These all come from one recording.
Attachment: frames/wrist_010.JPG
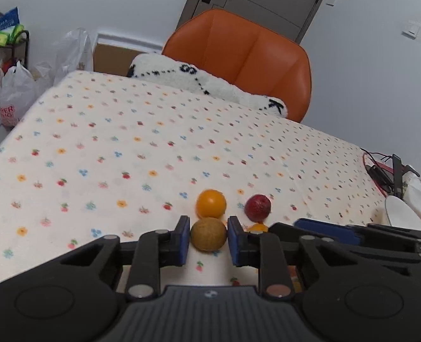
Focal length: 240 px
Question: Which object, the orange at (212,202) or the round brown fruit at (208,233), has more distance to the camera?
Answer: Probably the orange.

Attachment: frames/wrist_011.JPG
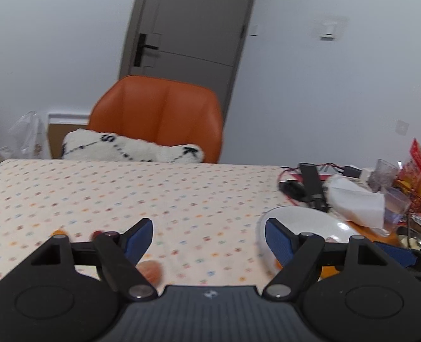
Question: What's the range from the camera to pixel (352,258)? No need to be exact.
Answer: Close to 72 millimetres.

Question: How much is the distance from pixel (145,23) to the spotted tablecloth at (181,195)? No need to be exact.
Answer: ~1436 millimetres

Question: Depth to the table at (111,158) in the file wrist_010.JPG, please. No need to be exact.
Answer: Around 203 millimetres.

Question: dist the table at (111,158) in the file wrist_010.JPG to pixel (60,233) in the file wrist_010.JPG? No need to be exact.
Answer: They're about 90 millimetres apart.

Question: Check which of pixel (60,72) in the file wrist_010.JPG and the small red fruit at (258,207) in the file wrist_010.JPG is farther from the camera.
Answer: Pixel (60,72) in the file wrist_010.JPG is further away.

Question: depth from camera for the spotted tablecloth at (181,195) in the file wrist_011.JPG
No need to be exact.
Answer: It's about 415 millimetres away.

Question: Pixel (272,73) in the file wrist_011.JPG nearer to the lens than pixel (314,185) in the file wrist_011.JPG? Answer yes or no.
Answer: no

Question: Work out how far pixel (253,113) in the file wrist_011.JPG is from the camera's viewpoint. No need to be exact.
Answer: I'd estimate 1568 millimetres.

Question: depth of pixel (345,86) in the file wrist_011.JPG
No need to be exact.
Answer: It's about 911 millimetres away.

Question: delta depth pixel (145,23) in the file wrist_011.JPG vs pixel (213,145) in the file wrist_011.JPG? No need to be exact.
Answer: Estimated 575 millimetres.

